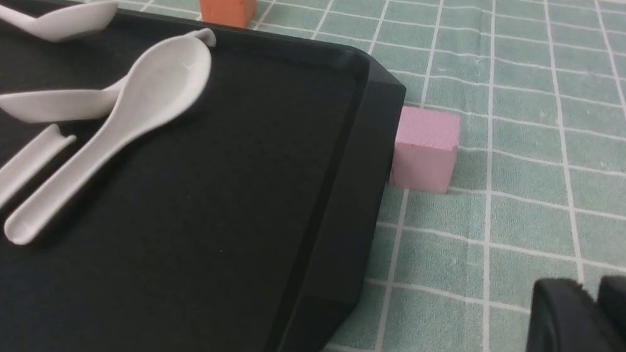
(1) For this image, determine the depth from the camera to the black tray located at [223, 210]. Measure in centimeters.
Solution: 31.0 cm or so.
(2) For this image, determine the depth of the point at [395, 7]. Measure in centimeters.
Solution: 50.0 cm or so.
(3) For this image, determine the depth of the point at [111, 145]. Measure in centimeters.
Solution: 33.8 cm or so.
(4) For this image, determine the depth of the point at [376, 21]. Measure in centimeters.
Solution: 48.1 cm or so.
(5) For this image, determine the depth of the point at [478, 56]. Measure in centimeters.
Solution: 43.9 cm or so.
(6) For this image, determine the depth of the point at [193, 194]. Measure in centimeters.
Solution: 32.0 cm or so.
